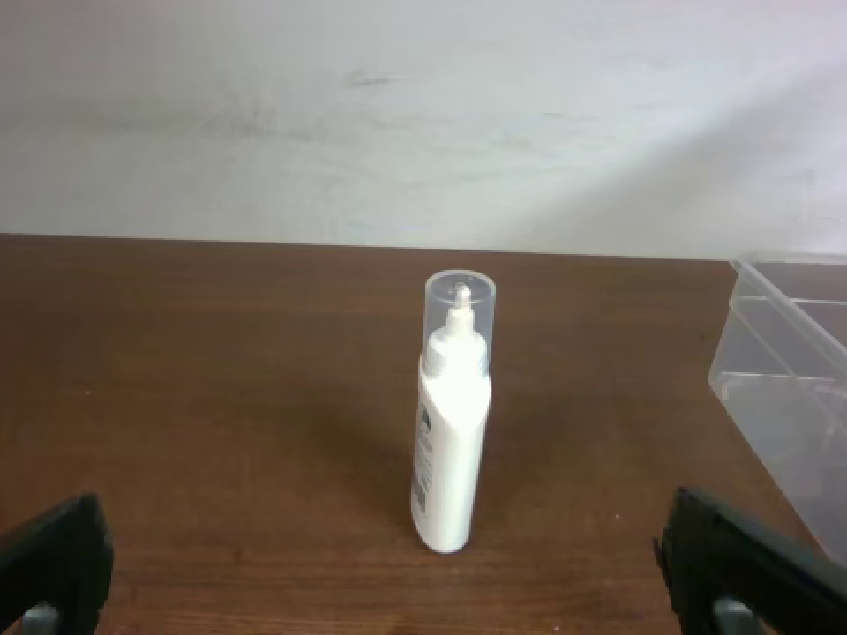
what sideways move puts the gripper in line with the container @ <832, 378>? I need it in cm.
right 22.5 cm
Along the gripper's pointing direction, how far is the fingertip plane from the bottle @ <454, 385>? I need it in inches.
5.4 in
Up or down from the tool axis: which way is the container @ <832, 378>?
down
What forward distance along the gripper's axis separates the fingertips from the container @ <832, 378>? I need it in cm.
17.7 cm
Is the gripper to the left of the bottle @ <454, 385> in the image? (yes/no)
yes
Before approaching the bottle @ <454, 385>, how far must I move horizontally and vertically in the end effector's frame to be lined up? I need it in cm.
right 2.7 cm, down 6.1 cm
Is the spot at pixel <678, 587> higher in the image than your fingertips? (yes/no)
no
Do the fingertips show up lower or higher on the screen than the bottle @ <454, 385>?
lower
